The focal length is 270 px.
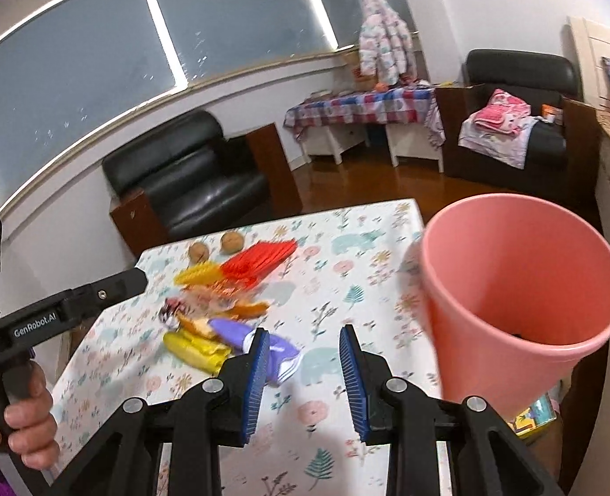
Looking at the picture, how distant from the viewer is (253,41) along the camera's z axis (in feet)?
5.57

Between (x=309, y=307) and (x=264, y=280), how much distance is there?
7.9 cm

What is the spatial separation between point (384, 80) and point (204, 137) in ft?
4.08

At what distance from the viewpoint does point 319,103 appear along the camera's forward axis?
1.83 m

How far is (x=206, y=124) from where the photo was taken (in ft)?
5.09

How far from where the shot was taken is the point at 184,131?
1.49 meters

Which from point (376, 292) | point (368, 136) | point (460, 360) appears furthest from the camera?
point (368, 136)

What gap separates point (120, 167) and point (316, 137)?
149.9 cm

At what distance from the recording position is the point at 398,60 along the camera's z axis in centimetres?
146.4

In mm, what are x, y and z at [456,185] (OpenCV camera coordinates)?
(849, -365, 1337)

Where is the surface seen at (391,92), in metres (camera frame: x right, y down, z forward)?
(0.518, -0.947, 1.400)

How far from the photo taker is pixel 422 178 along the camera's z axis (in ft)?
4.97

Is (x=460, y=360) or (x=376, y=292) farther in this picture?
(x=376, y=292)

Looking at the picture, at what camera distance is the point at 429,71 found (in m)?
1.57

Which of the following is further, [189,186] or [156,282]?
[189,186]

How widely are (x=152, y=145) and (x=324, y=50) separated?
1.85m

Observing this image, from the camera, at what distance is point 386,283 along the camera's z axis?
26.0 cm

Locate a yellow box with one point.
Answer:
[531,417]

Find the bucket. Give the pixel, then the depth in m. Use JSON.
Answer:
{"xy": [518, 282], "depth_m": 0.287}
